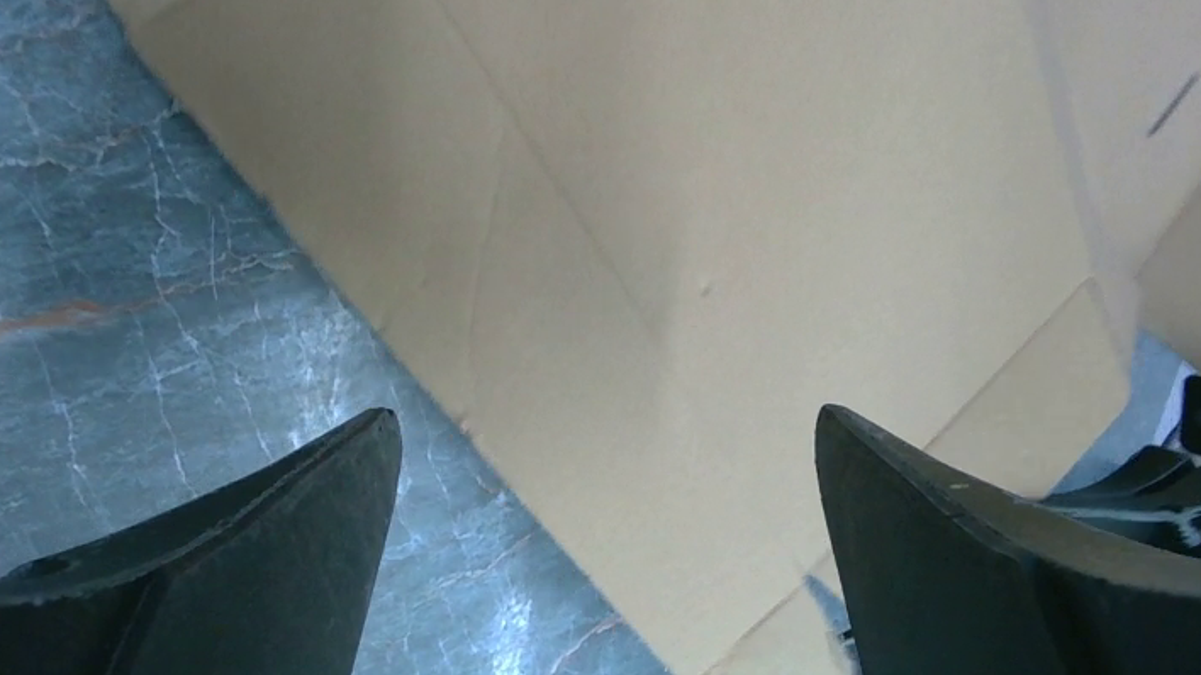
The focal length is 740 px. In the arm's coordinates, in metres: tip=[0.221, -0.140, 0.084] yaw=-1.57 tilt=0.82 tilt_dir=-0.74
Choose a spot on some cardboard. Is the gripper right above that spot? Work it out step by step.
Cardboard: at (709, 173)
Going straight down, the gripper lands at: (446, 327)
Offset right in the picture ≈ 0.095 m
Offset up in the picture ≈ 0.038 m
Picture right, in the arm's axes = (cos(yaw), sin(yaw)) = (cos(-1.57), sin(-1.57)) = (0.001, -1.000)
Picture up, in the arm's axes = (-sin(yaw), cos(yaw)) = (1.000, 0.001)
Move = offset right × picture right + offset up × picture up = 0.095 × (0.001, -1.000) + 0.038 × (1.000, 0.001) = (0.038, -0.095) m
New position = tip + move = (0.221, -0.140) + (0.038, -0.095) = (0.259, -0.235) m
Length of the move = √(0.038² + (-0.095)²) = 0.102 m
Lined up (within 0.02 m)? 0.102 ≥ 0.02, so no
